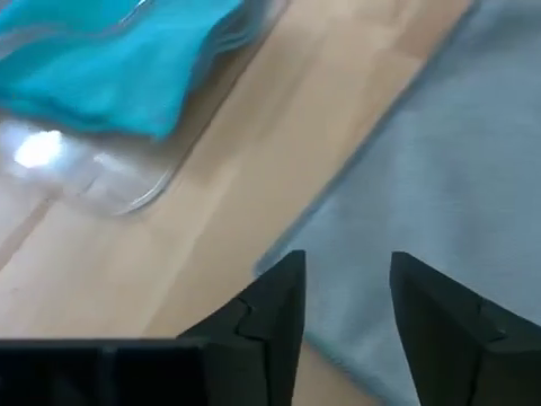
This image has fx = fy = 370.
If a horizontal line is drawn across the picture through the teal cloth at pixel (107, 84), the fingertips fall below it.
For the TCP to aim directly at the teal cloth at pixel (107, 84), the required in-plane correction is 134 millimeters left and 51 millimeters up.
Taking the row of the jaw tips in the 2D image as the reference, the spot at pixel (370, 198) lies above it.
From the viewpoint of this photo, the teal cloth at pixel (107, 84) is 209 millimeters away.
